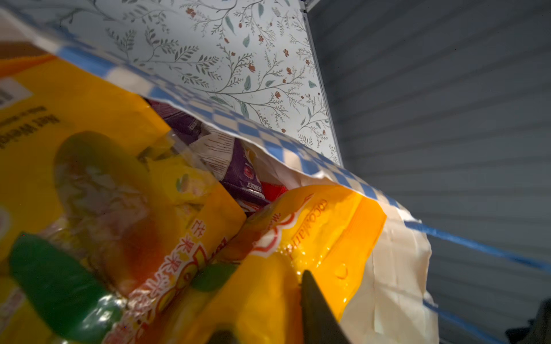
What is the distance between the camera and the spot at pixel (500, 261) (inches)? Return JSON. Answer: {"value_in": 16.5}
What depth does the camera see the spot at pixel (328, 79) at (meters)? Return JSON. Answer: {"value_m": 0.597}
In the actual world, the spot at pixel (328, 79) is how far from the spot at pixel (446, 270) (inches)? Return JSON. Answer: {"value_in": 23.3}
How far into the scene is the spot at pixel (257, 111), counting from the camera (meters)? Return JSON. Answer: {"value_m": 0.392}
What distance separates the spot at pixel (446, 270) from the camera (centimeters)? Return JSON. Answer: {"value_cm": 50.4}
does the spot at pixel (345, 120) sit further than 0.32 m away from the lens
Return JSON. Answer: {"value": true}
